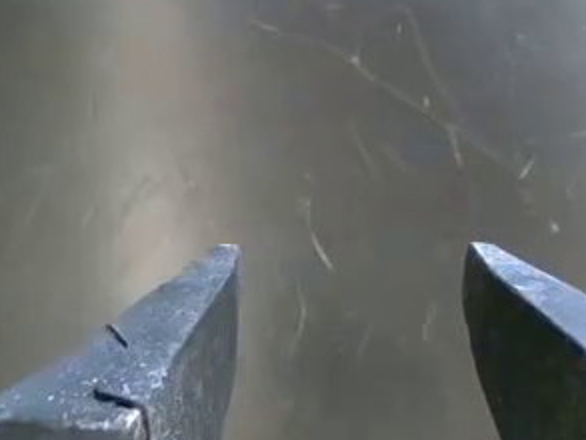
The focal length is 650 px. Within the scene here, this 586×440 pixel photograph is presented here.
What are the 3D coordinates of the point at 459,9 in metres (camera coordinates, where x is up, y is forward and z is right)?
(0.098, 0.292, 0.077)

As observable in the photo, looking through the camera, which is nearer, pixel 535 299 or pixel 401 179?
pixel 535 299

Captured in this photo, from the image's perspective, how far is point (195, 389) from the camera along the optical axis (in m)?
0.077

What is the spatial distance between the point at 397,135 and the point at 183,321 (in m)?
0.216

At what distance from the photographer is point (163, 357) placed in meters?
0.069

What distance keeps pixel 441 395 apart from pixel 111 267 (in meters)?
0.142

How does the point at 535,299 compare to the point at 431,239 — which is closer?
the point at 535,299

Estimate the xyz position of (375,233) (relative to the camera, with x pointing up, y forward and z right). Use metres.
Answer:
(-0.005, 0.272, 0.034)

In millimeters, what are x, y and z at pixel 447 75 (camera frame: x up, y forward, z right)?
(65, 285, 69)

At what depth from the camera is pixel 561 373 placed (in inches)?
2.96

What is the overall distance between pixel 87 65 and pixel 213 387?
230 millimetres

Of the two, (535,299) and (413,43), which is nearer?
(535,299)

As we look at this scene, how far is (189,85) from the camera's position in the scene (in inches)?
11.13

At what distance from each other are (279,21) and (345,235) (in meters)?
0.102

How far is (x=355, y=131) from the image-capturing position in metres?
0.280

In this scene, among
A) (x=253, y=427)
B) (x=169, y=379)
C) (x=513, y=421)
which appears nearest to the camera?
(x=169, y=379)

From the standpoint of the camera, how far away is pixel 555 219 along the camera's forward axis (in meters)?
0.274

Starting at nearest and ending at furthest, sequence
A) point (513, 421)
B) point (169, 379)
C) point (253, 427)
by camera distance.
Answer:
point (169, 379), point (513, 421), point (253, 427)

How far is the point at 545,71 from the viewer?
0.940 feet

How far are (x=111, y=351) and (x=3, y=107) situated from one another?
0.243 metres

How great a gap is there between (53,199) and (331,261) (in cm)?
11.8

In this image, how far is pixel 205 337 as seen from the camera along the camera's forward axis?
3.20 inches

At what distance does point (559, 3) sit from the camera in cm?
29.3
